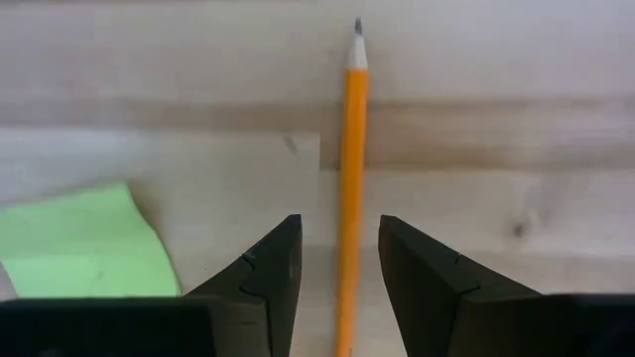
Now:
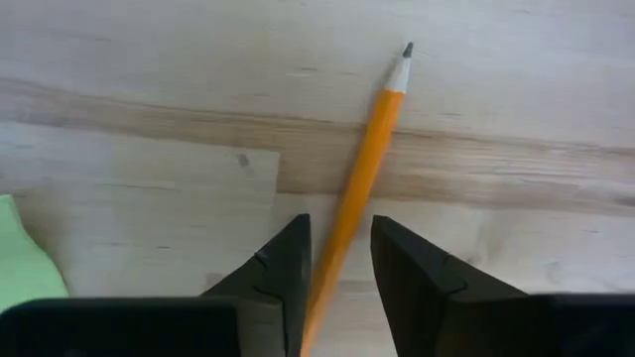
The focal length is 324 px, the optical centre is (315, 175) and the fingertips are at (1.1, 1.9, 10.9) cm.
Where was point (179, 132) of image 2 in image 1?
[239, 125]
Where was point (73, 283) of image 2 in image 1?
[173, 251]
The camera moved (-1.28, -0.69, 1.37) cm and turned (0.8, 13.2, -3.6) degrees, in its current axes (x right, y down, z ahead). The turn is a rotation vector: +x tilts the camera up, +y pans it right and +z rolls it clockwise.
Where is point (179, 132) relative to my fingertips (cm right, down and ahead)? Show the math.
Match in image 1: (239, 125)
Lens distortion: small
With the camera's turn undone = (239, 125) rotated by (-0.8, -13.2, 3.6) degrees = (158, 118)
Parallax in x = 158 - 179 = -21 px
Pixels from centre = 158 - 315 = -157 px
Depth = (focal length · move right - pixels from centre · move ahead) / parallax = (324 · (-1.28) - (-157) · 1.37) / (-21) = (-414.72 - (-215.09)) / (-21) = -199.63 / (-21) = 9.5 cm
Right of the camera = (x - centre x) · depth / focal length = (179 - 315) · 9.5 / 324 = -4.0 cm
Down from the camera = (y - centre y) · depth / focal length = (132 - 175) · 9.5 / 324 = -1.3 cm
Offset = (right, down, depth) - fingertips = (-4.0, -1.3, 9.5) - (1.1, 1.9, 10.9) = (-5.1, -3.2, -1.4) cm
Between the fingers? no
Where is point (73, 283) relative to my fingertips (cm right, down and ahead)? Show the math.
Match in image 1: (173, 251)
Lens distortion: small
With the camera's turn undone = (173, 251) rotated by (-0.8, -13.2, 3.6) degrees = (66, 254)
Parallax in y = 254 - 283 = -29 px
Pixels from centre = 254 - 175 = 79 px
Depth = (focal length · move down - pixels from centre · move ahead) / parallax = (324 · (-0.69) - 79 · 1.37) / (-29) = (-223.56 - 108.23) / (-29) = -331.79 / (-29) = 11.4 cm
Right of the camera = (x - centre x) · depth / focal length = (73 - 315) · 11.4 / 324 = -8.5 cm
Down from the camera = (y - centre y) · depth / focal length = (283 - 175) · 11.4 / 324 = 3.8 cm
Offset = (right, down, depth) - fingertips = (-8.5, 3.8, 11.4) - (1.1, 1.9, 10.9) = (-9.6, 1.9, 0.5) cm
Between the fingers? no
